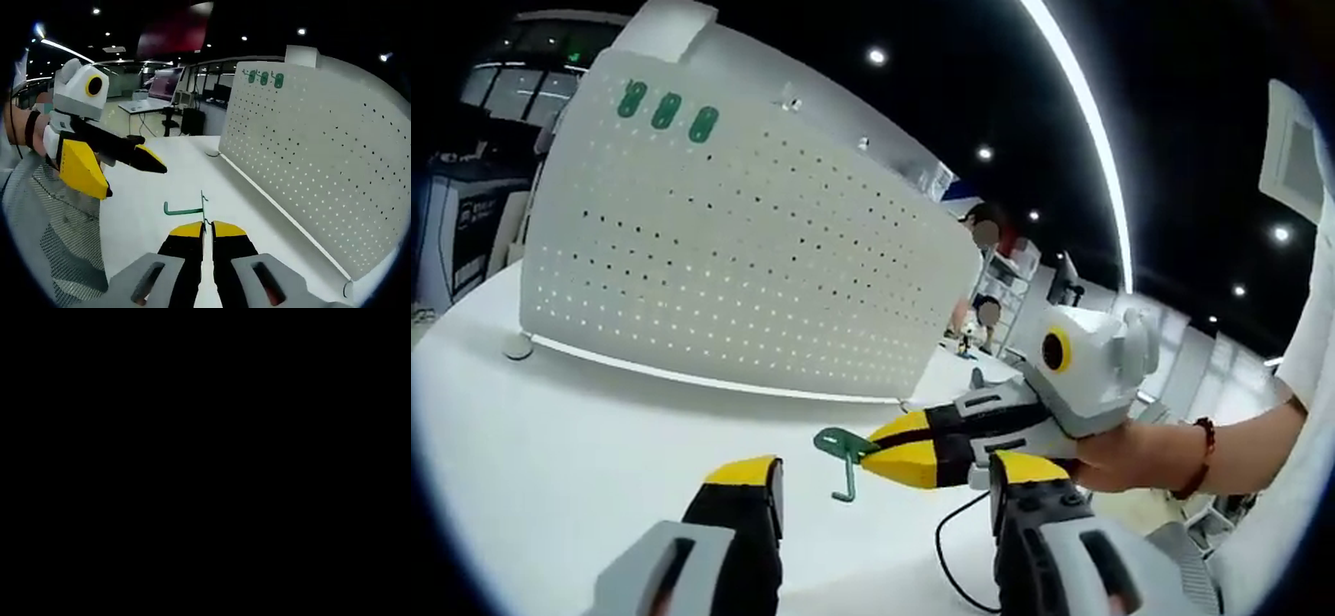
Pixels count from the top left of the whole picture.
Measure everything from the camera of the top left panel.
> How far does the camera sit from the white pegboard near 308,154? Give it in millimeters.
about 244 millimeters
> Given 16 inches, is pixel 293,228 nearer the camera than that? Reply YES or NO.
YES
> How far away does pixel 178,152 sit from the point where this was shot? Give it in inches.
about 19.5 inches
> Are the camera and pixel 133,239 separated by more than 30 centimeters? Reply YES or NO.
NO
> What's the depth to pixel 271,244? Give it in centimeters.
about 22.1 centimeters
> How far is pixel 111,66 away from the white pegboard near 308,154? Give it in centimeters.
about 668.8 centimeters
